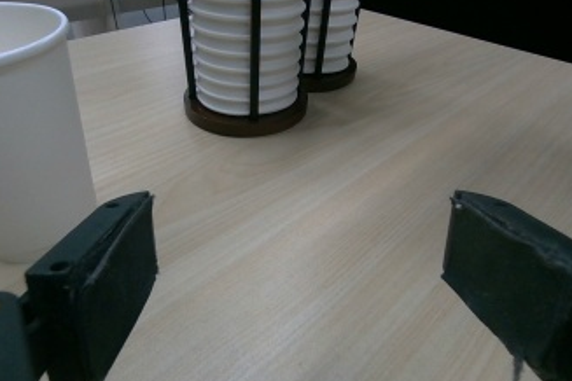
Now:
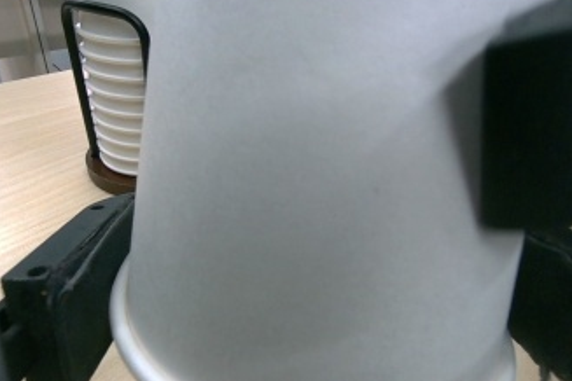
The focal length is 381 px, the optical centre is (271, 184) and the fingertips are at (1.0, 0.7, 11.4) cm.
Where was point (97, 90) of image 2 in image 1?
[201, 29]
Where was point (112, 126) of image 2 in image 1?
[216, 66]
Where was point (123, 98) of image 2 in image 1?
[228, 37]
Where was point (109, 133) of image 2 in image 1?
[211, 73]
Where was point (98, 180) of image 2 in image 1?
[197, 119]
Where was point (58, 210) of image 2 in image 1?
[163, 144]
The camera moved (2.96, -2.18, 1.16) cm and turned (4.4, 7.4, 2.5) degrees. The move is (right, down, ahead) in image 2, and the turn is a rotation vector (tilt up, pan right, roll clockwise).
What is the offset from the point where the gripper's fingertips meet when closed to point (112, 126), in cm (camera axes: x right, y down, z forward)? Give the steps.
In image 1: (216, 66)
Lens distortion: small
Corrected for the turn = (216, 66) rotated by (-4.4, -7.4, -2.5) degrees = (162, 98)
Parallax in x = 162 - 112 = 50 px
Pixels from centre = 162 - 271 = -109 px
Depth = (focal length * move right - pixels from centre * move ahead) / parallax = (381 * 2.96 - (-109) * 1.16) / 50 = (1127.76 - (-126.44)) / 50 = 1254.2 / 50 = 25.1 cm
Right of the camera = (x - centre x) * depth / focal length = (112 - 271) * 25.1 / 381 = -10.5 cm
Down from the camera = (y - centre y) * depth / focal length = (126 - 184) * 25.1 / 381 = -3.8 cm
Offset = (right, down, depth) - fingertips = (-10.5, -3.8, 25.1) - (1.0, 0.7, 11.4) = (-11.5, -4.5, 13.7) cm
Is that point where the fingertips would close? no
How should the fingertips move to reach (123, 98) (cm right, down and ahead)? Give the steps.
In image 1: (228, 37)
Lens distortion: small
Corrected for the turn = (228, 37) rotated by (-4.4, -7.4, -2.5) degrees = (173, 70)
Parallax in x = 173 - 123 = 50 px
Pixels from centre = 173 - 271 = -98 px
Depth = (focal length * move right - pixels from centre * move ahead) / parallax = (381 * 2.96 - (-98) * 1.16) / 50 = (1127.76 - (-113.68)) / 50 = 1241.44 / 50 = 24.8 cm
Right of the camera = (x - centre x) * depth / focal length = (123 - 271) * 24.8 / 381 = -9.6 cm
Down from the camera = (y - centre y) * depth / focal length = (98 - 184) * 24.8 / 381 = -5.6 cm
Offset = (right, down, depth) - fingertips = (-9.6, -5.6, 24.8) - (1.0, 0.7, 11.4) = (-10.6, -6.3, 13.4) cm
Is that point where the fingertips would close? no
